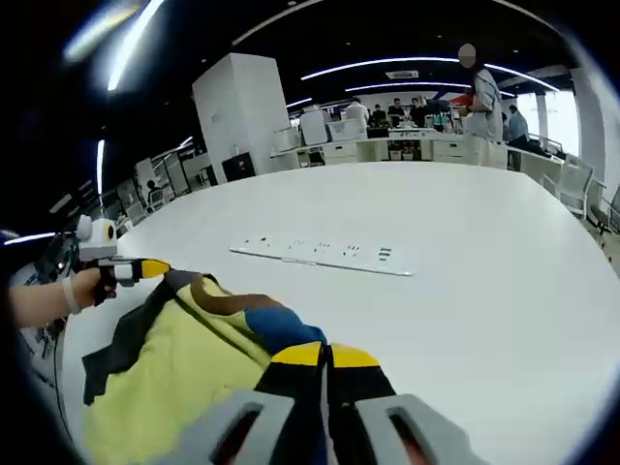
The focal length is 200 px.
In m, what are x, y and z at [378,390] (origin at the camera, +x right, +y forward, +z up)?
(0.022, 0.062, -0.055)

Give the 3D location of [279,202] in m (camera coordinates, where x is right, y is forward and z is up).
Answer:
(-0.107, 0.503, 0.113)

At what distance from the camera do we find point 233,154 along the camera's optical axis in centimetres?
234.1

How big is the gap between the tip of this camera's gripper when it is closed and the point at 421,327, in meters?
0.076

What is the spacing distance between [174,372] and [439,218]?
0.407 m

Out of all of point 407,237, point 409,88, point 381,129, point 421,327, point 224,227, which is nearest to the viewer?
point 421,327

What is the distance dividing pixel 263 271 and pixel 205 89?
3.301 meters

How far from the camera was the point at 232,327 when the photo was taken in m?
0.162

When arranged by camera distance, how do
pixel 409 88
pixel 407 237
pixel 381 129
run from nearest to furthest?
pixel 407 237
pixel 381 129
pixel 409 88

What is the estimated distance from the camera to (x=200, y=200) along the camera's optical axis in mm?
910

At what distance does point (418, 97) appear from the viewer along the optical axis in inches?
160.57

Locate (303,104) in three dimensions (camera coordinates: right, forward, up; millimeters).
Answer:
(-495, 4556, 3910)

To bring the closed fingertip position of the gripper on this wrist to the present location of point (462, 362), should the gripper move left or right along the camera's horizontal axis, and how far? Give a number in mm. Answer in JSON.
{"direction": "right", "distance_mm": 94}

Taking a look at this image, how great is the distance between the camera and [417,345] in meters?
0.135

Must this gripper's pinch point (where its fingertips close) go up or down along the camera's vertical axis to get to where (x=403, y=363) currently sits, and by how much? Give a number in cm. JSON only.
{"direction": "down", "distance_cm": 3.1}

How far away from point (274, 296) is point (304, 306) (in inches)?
1.60

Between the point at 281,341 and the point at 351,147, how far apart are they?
205.5 centimetres

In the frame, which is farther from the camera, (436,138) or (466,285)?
(436,138)

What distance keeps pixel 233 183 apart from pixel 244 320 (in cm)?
103.1

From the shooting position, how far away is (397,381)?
11.5 centimetres

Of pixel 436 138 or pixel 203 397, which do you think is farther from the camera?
pixel 436 138

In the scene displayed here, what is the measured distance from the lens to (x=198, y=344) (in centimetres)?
16.5

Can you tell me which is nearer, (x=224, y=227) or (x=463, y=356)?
(x=463, y=356)

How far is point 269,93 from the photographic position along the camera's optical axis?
231.6cm

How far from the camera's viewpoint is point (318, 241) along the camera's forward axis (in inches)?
11.83

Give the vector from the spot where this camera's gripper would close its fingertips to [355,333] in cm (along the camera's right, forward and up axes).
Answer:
(1.7, 3.2, -1.7)

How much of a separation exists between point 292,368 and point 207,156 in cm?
345.9
